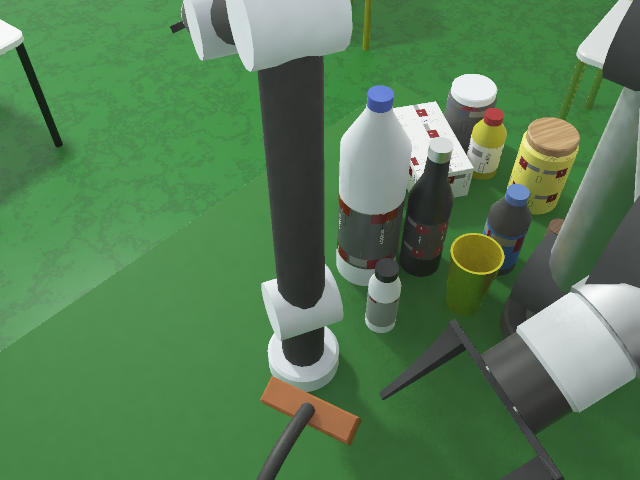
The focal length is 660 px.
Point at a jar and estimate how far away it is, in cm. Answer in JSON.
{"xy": [545, 161], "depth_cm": 95.9}
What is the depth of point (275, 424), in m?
0.824
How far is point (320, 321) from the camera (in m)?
0.752
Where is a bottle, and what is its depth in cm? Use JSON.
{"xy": [371, 187], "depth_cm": 80.4}
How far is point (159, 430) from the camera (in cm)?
81.8
